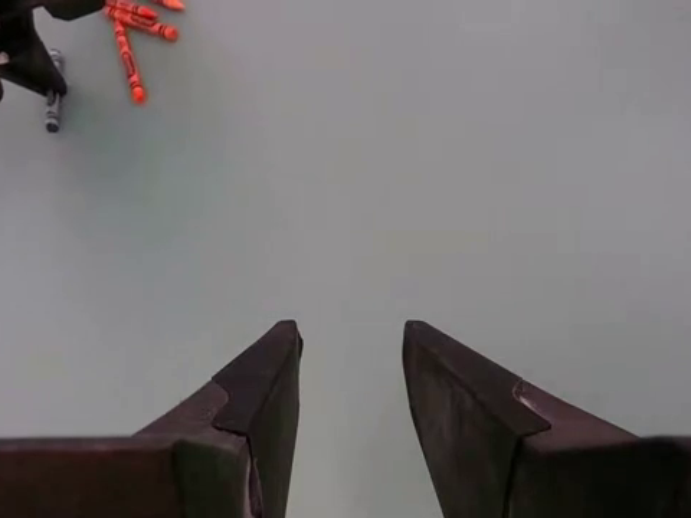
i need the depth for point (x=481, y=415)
6.9 centimeters

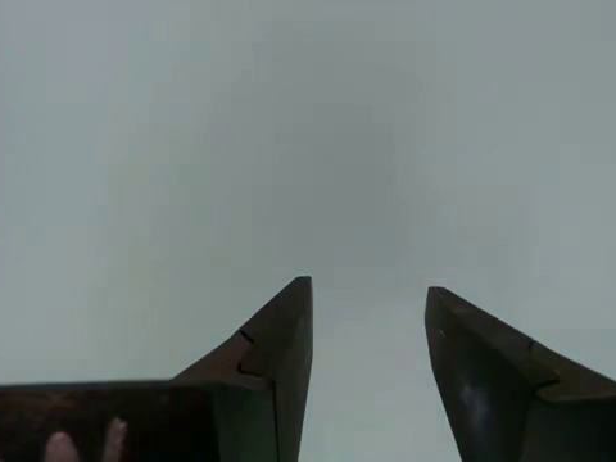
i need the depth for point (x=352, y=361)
20.6 centimeters

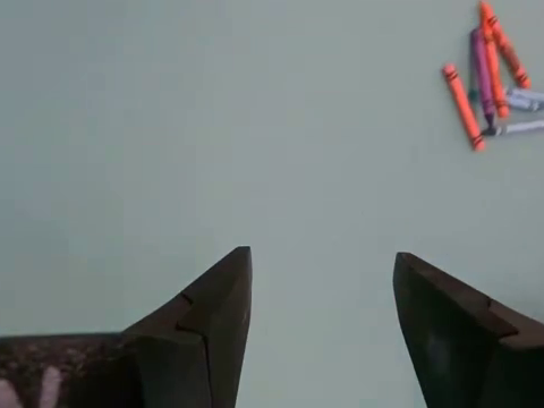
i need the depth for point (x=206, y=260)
24.8 centimeters

